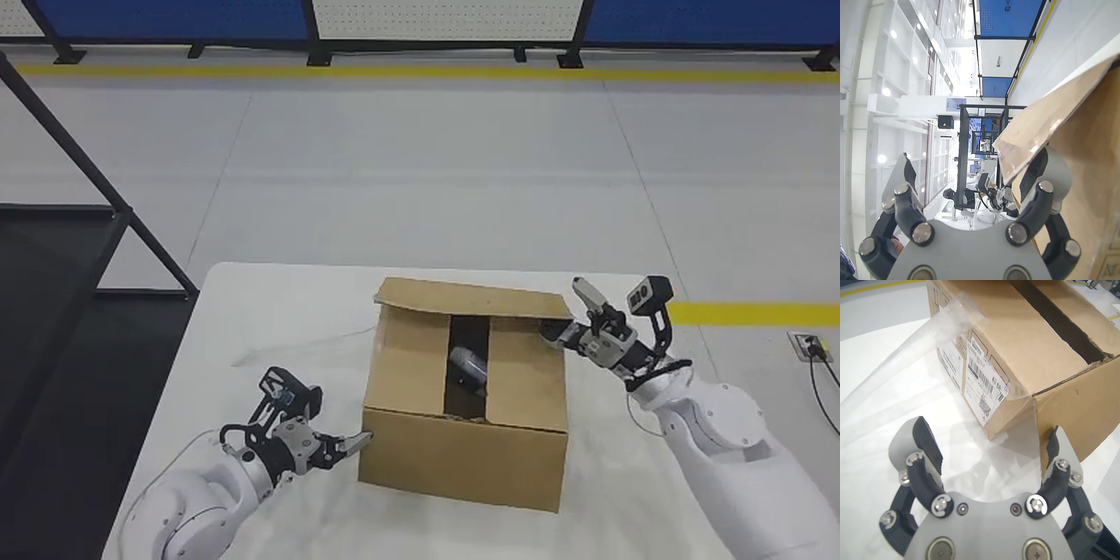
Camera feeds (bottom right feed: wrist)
Input: what depth is the box @ (1041, 359) at
a. 251 mm
b. 125 mm
Output: b
Input: The surface at (877, 358) — depth?
a. 137 mm
b. 277 mm
c. 68 mm
Output: b
Input: Distance between the box @ (1041, 359) and the surface at (859, 366) please
a. 157 mm
b. 345 mm
Output: b
Input: Which is closest to the camera between the surface at (878, 321) and the surface at (1087, 534)?
a. the surface at (1087, 534)
b. the surface at (878, 321)
Output: a
Input: Give me the range from the camera to the surface at (982, 455).
a. 541 mm
b. 55 mm
c. 253 mm
d. 118 mm
Output: c
Input: Check whether the surface at (966, 346) lies at a greater depth than the surface at (859, 366).
a. No
b. Yes
Output: a
Input: Check whether the distance from the camera to the surface at (971, 394) is below 100 mm.
a. No
b. Yes
Output: a
